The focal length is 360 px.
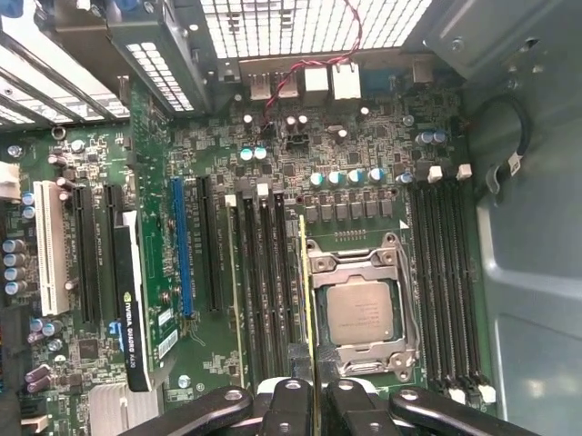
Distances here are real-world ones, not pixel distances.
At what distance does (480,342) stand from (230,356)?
17.3cm

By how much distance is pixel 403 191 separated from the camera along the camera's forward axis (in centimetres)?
25.2

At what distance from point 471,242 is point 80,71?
25.9cm

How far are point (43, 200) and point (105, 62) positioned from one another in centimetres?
11.5

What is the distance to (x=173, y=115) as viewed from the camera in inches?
9.43

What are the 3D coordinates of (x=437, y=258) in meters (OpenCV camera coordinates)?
(0.103, 0.024, 0.248)

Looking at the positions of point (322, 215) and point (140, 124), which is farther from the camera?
point (322, 215)

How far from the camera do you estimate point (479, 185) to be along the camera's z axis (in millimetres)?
250

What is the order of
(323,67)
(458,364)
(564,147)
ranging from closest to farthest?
(564,147)
(323,67)
(458,364)

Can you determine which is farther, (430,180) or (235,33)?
(430,180)

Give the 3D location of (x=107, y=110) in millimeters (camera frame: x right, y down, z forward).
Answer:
(-115, -71, 225)

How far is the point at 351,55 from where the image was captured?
22.0 cm

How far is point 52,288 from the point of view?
225mm

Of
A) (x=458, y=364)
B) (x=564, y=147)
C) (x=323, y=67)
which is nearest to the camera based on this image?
(x=564, y=147)

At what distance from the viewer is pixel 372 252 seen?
0.24m

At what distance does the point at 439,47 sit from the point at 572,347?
174 millimetres

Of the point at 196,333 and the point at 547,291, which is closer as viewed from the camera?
the point at 547,291

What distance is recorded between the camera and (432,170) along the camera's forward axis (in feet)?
0.77

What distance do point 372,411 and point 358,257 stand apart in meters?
0.16

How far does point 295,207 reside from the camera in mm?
248

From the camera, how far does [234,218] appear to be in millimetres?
243

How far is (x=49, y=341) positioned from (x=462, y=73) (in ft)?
1.02

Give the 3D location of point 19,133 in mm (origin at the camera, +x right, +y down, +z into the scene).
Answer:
(-183, -61, 241)
